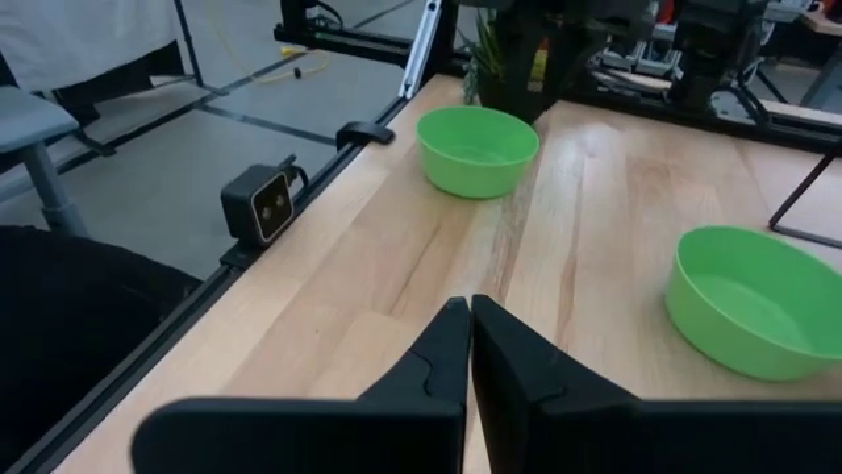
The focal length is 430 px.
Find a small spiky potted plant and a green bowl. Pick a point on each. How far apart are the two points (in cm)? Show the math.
Small spiky potted plant: at (519, 103), depth ≈ 48.1 cm
Green bowl: at (478, 142), depth ≈ 44.1 cm
Offset in the image plane ≈ 7.5 cm
Depth offset = 48.1 − 44.1 = 4.0 cm
Total distance = √(offset in the image plane² + depth offset²) = √(7.5² + 4.0²) = 8.5 cm
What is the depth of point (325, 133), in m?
1.922
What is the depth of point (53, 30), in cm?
156.8
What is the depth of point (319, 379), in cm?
24.6
